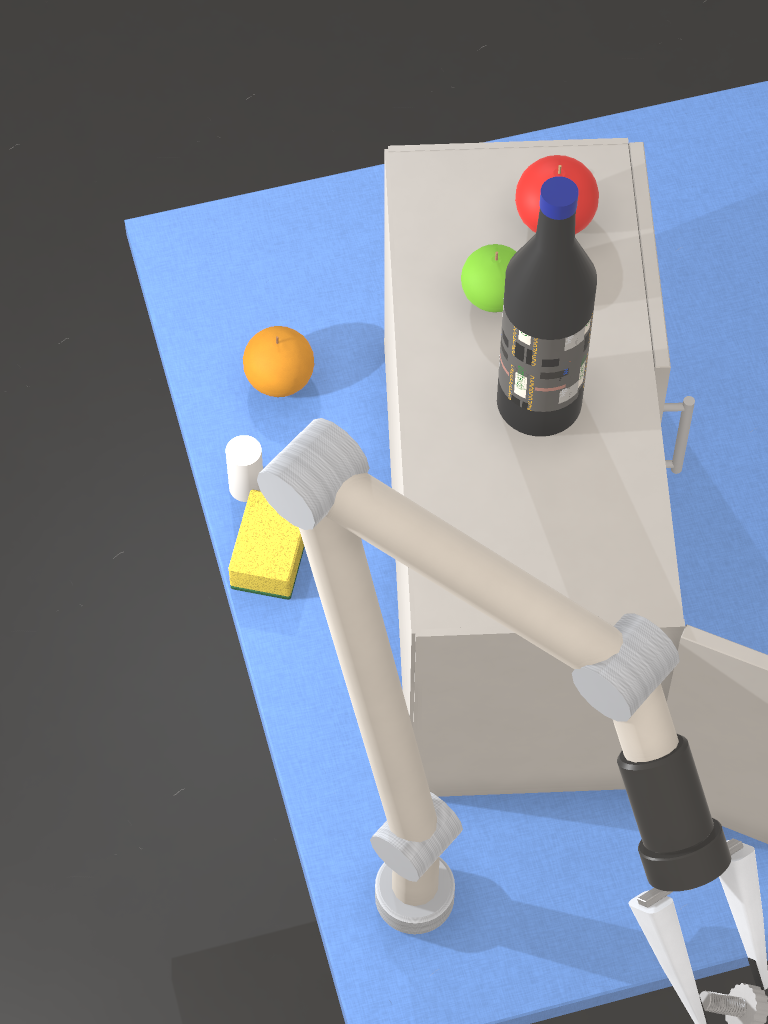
The real width of the bottle at (547, 320) is roughly 0.07 m.
The 3D distance between the cylinder at (243, 466) and the sponge at (265, 551) comes to 0.09 m.
The cylinder is at a depth of 2.55 m.
